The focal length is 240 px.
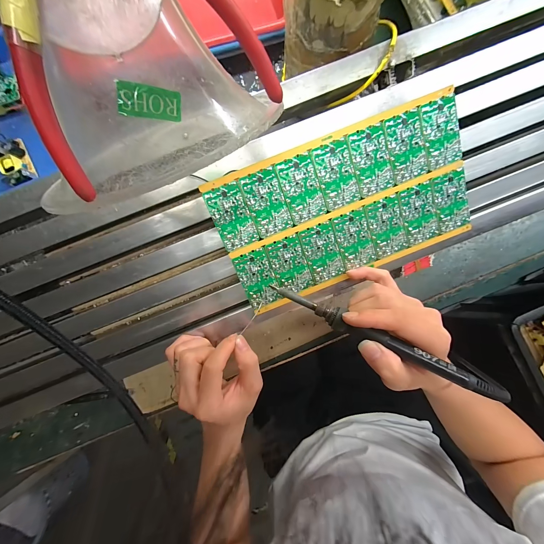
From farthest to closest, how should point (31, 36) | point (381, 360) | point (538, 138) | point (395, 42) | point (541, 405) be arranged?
point (541, 405)
point (538, 138)
point (395, 42)
point (381, 360)
point (31, 36)

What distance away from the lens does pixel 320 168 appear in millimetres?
242

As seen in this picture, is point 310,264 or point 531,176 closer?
point 310,264

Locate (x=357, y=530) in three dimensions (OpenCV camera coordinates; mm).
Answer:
(89, 269, 253)

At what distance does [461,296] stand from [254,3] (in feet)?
2.504

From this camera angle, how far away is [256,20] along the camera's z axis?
37.0cm

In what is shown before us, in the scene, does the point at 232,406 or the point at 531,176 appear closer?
the point at 232,406

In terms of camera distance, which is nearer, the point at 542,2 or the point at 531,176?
the point at 542,2

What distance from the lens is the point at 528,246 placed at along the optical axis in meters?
0.333

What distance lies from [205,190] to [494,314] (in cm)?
69.5

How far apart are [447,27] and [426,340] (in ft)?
1.010

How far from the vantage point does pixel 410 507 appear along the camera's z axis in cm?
26.0

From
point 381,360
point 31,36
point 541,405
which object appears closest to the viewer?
point 31,36

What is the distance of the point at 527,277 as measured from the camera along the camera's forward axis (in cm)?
66.0

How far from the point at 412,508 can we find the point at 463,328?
47.2 centimetres

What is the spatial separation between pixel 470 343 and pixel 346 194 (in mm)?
563

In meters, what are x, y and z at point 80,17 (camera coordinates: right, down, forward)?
(-0.081, -0.108, 0.103)

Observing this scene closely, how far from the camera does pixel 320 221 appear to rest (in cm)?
25.6

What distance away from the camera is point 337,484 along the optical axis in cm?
31.7

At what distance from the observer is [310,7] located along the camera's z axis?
22.5 centimetres

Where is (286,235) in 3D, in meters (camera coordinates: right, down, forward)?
(0.016, -0.038, 0.256)

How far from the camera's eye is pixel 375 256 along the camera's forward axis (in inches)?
10.76

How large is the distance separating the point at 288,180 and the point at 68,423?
0.423 metres
